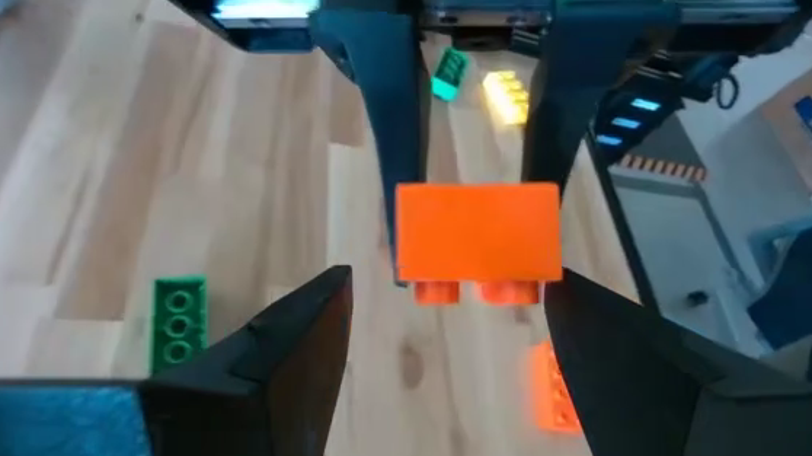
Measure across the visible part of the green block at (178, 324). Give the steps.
Actual size ≈ 3.2 cm
Endpoints: (152, 324), (205, 324)
Size in the image = 205 - 152 = 53 px
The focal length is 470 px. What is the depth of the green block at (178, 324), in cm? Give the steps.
Distance = focal length · actual size / size in the image = 470 · 3.2 / 53 = 28.4 cm
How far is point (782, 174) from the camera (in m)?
2.595
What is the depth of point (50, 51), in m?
0.390
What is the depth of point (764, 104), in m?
2.993
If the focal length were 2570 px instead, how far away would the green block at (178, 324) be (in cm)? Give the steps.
Distance = focal length · actual size / size in the image = 2570 · 3.2 / 53 = 155.2 cm
